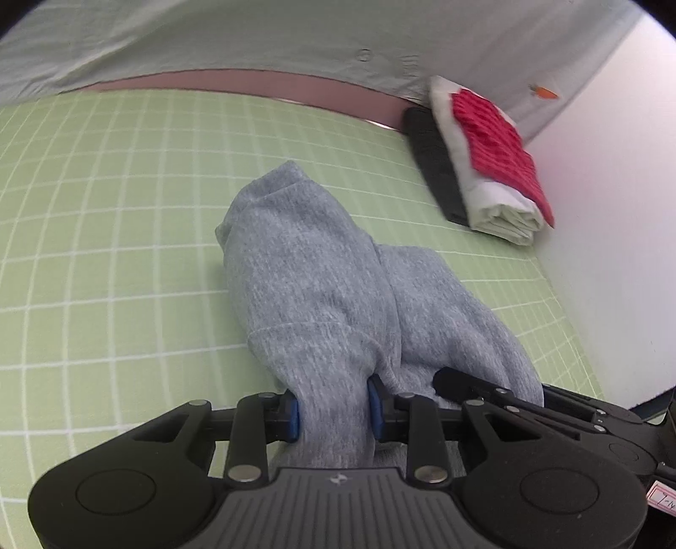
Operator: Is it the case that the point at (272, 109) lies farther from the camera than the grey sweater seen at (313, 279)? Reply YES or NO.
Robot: YES.
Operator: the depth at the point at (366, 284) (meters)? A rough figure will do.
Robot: 0.14m.
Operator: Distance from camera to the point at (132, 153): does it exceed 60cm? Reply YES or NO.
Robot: NO.
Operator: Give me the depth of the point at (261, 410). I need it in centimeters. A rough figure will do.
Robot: 9cm.
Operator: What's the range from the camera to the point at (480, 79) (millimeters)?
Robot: 505mm.
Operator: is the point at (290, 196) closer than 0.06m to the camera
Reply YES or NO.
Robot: NO.
